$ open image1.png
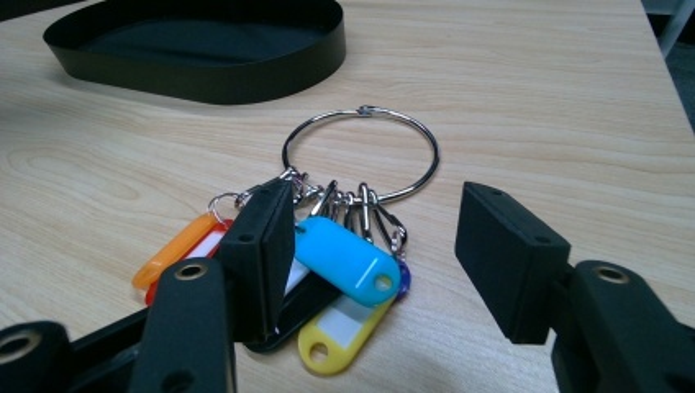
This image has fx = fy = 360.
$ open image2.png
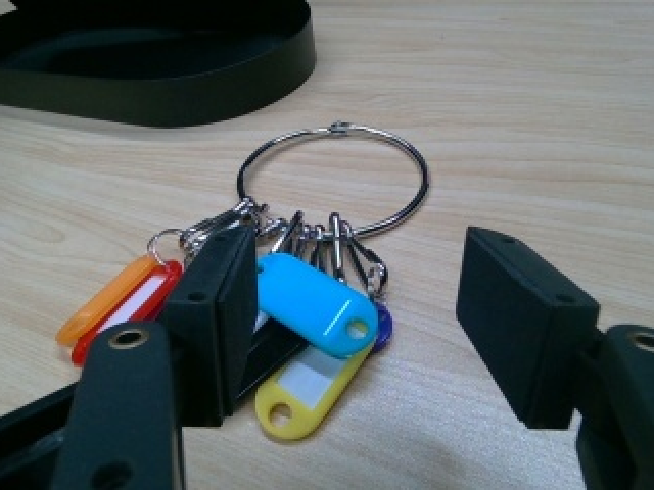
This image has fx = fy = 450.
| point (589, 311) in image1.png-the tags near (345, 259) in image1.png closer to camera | point (589, 311) in image1.png |
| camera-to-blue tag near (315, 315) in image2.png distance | 13.5 cm |
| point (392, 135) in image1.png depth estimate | 21.9 cm |
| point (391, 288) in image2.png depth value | 16.3 cm |
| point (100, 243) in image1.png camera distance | 17.6 cm |
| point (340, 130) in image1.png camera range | 22.7 cm |
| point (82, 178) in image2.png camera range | 23.7 cm |
